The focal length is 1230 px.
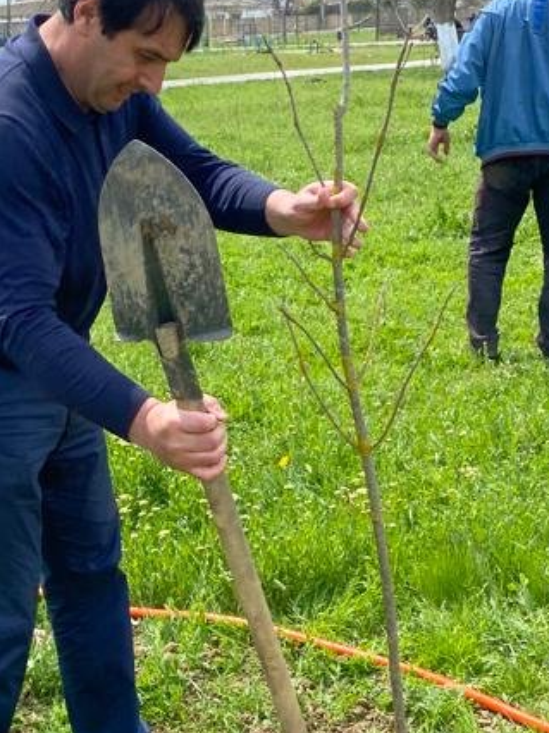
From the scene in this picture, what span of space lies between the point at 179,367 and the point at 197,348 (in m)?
4.02

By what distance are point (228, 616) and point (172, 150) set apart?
155 cm

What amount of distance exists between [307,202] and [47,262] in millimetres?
571

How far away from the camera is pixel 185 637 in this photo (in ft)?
11.9

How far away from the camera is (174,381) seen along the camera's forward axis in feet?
7.27

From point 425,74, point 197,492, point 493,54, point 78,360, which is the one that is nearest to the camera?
point 78,360

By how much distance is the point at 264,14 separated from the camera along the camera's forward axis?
80.9 metres

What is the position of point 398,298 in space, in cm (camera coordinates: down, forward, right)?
(-38, 717, 69)

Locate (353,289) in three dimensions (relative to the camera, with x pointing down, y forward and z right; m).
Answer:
(-0.45, 7.47, 0.46)

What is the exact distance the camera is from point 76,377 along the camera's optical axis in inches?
82.0

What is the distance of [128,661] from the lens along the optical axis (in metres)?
2.91

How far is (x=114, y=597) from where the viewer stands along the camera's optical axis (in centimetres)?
287

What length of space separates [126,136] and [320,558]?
1.76 m

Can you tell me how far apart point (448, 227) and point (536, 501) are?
197 inches

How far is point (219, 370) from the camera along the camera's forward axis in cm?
589

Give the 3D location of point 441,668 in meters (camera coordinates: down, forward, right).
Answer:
(0.84, 3.44, 0.46)

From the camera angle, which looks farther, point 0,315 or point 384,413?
point 384,413

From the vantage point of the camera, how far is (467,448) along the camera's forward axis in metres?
4.74

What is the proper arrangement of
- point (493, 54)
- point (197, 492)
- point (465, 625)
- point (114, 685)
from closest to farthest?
point (114, 685) < point (465, 625) < point (197, 492) < point (493, 54)

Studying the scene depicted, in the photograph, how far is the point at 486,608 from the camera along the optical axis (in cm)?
363

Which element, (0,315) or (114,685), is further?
(114,685)

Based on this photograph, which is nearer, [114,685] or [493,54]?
[114,685]

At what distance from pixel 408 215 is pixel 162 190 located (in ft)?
24.6
